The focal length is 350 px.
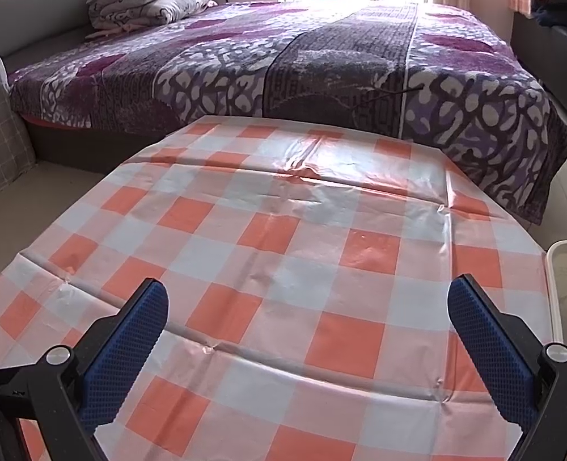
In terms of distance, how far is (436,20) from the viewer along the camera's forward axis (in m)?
0.944

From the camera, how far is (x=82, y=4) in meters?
1.388

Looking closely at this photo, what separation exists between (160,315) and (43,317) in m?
0.298

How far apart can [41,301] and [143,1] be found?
1.584 metres

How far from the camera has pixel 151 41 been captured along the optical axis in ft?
3.483

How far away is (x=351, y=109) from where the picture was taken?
565mm

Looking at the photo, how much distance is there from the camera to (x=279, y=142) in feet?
1.717

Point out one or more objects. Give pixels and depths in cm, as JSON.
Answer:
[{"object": "bed", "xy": [287, 58], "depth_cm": 61.9}, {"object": "counter", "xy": [258, 263], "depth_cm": 35.0}]

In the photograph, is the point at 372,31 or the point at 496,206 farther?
the point at 372,31

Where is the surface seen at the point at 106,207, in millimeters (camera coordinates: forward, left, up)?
(441, 246, 25)

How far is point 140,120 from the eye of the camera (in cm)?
76.4

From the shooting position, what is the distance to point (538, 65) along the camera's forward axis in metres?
1.318

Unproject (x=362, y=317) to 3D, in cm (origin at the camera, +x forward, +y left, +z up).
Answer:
(29.2, -6.7, -7.7)

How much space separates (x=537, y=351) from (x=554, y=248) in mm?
338

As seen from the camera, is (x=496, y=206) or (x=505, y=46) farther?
(x=505, y=46)

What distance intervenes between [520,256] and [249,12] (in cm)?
155.0

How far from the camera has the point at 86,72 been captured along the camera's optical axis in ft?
2.715

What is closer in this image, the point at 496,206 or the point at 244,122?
the point at 496,206
